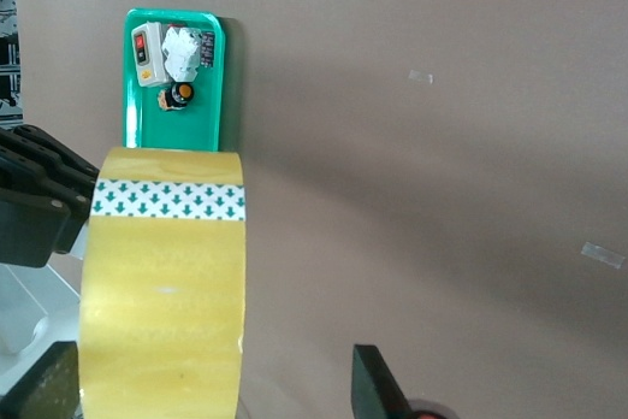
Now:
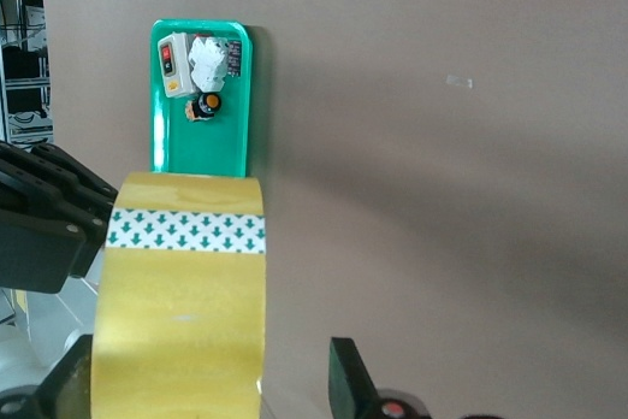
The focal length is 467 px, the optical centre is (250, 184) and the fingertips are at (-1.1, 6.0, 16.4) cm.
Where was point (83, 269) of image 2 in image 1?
[68, 243]
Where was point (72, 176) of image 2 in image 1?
[55, 155]
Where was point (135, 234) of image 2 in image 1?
[119, 203]
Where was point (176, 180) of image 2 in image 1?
[157, 153]
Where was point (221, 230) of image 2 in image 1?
[203, 199]
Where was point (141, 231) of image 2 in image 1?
[125, 200]
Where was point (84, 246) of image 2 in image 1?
[69, 220]
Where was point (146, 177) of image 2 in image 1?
[127, 151]
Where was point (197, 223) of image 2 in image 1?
[180, 192]
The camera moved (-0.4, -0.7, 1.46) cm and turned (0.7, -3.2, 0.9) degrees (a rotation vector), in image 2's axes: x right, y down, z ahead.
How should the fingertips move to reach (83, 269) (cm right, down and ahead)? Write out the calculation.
In image 1: (68, 243)
Lens distortion: small
With the camera's turn undone = (68, 243) rotated by (-0.7, 3.2, -0.9) degrees = (98, 250)
Disparity in y = 250 - 269 = -19 px
Pixels from centre = 250 - 184 = 66 px
Depth = (focal length * move down - pixels from centre * move ahead) / disparity = (467 * (-0.7) - 66 * 1.46) / (-19) = (-326.9 - 96.36) / (-19) = -423.26 / (-19) = 22.3 cm
Right of the camera = (x - centre x) * depth / focal length = (83 - 250) * 22.3 / 467 = -8.0 cm
Down from the camera = (y - centre y) * depth / focal length = (269 - 184) * 22.3 / 467 = 4.1 cm
From the fingertips = (right, down, depth) - fingertips = (-8.0, 4.1, 22.3) - (-1.1, 6.0, 16.4) = (-6.9, -1.9, 5.9) cm
Between the fingers? no
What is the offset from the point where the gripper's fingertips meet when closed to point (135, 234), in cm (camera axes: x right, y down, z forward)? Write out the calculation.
In image 1: (119, 203)
Lens distortion: small
With the camera's turn undone = (119, 203) rotated by (-0.7, 3.2, -0.9) degrees = (147, 210)
Disparity in y = 210 - 234 = -24 px
Pixels from centre = 210 - 184 = 26 px
Depth = (focal length * move down - pixels from centre * move ahead) / disparity = (467 * (-0.7) - 26 * 1.46) / (-24) = (-326.9 - 37.96) / (-24) = -364.86 / (-24) = 15.2 cm
Right of the camera = (x - centre x) * depth / focal length = (135 - 250) * 15.2 / 467 = -3.7 cm
Down from the camera = (y - centre y) * depth / focal length = (234 - 184) * 15.2 / 467 = 1.6 cm
From the fingertips = (right, down, depth) - fingertips = (-3.7, 1.6, 15.2) - (-1.1, 6.0, 16.4) = (-2.6, -4.4, -1.2) cm
Between the fingers? no
